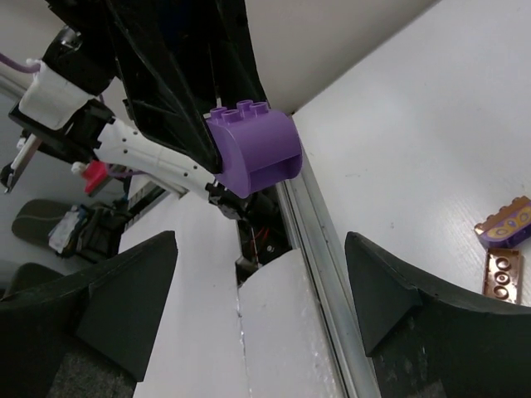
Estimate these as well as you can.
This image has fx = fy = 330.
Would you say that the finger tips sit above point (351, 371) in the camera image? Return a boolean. True.
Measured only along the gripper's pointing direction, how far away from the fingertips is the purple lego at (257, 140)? The purple lego at (257, 140): 0.036 m.
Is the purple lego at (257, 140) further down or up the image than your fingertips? In the image, the purple lego at (257, 140) appears further up.
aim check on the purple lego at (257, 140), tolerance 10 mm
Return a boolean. False
